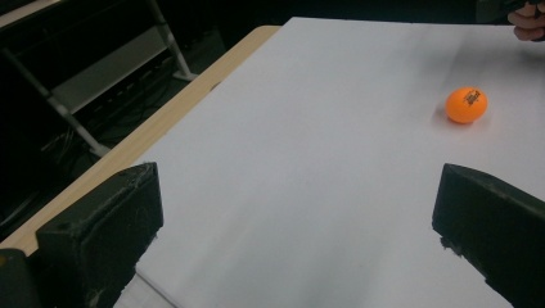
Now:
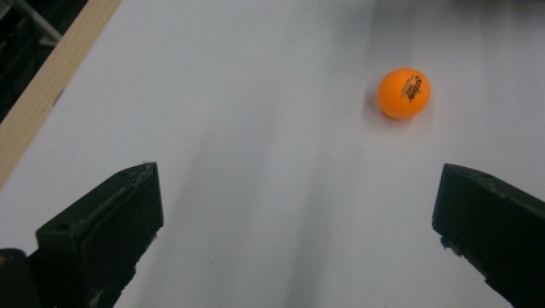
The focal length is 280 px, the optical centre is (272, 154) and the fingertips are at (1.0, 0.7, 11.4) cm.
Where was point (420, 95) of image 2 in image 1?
[478, 103]
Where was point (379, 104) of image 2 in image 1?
[446, 111]
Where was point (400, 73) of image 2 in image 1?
[464, 89]
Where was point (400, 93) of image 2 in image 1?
[463, 99]
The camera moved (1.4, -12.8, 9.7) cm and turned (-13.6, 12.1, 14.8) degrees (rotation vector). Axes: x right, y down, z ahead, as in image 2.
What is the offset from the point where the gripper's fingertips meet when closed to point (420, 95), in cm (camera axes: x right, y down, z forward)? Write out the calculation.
In image 1: (478, 103)
Lens distortion: small
Without the rotation = (478, 103) rotated by (13.6, -12.1, -14.8) degrees = (386, -3)
Disparity in y = -3 - 95 = -98 px
Pixels from centre = -3 - 154 = -157 px
Depth = (focal length · move down - pixels from centre · move ahead) / disparity = (280 · (-12.8) - (-157) · 9.7) / (-98) = (-3584 - (-1522.9)) / (-98) = -2061.1 / (-98) = 21.0 cm
Right of the camera = (x - centre x) · depth / focal length = (420 - 272) · 21.0 / 280 = 11.1 cm
Down from the camera = (y - centre y) · depth / focal length = (95 - 154) · 21.0 / 280 = -4.4 cm
From the fingertips = (right, down, depth) - fingertips = (11.1, -4.4, 21.0) - (1.0, 0.7, 11.4) = (10.1, -5.1, 9.6) cm
Between the fingers? no
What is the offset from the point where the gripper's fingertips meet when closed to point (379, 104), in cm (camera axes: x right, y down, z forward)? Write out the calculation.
In image 1: (446, 111)
Lens distortion: small
Without the rotation = (446, 111) rotated by (13.6, -12.1, -14.8) degrees = (359, 11)
Disparity in y = 11 - 104 = -93 px
Pixels from centre = 11 - 154 = -143 px
Depth = (focal length · move down - pixels from centre · move ahead) / disparity = (280 · (-12.8) - (-143) · 9.7) / (-93) = (-3584 - (-1387.1)) / (-93) = -2196.9 / (-93) = 23.6 cm
Right of the camera = (x - centre x) · depth / focal length = (379 - 272) · 23.6 / 280 = 9.0 cm
Down from the camera = (y - centre y) · depth / focal length = (104 - 154) · 23.6 / 280 = -4.2 cm
From the fingertips = (right, down, depth) - fingertips = (9.0, -4.2, 23.6) - (1.0, 0.7, 11.4) = (8.0, -4.9, 12.2) cm
Between the fingers? no
